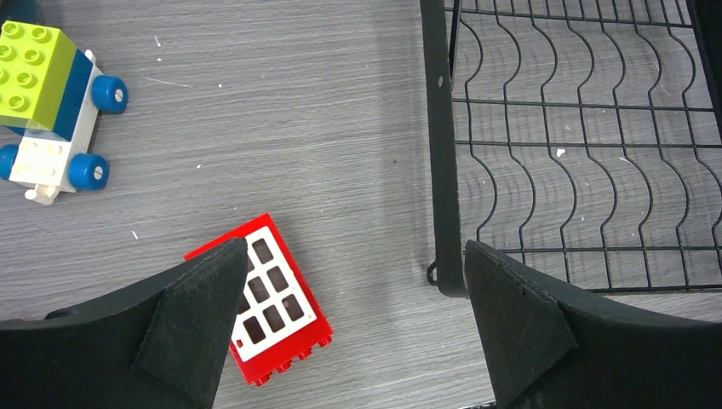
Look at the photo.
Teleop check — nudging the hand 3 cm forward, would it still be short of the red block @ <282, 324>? No.
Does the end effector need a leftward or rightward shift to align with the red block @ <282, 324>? Left for the red block @ <282, 324>.
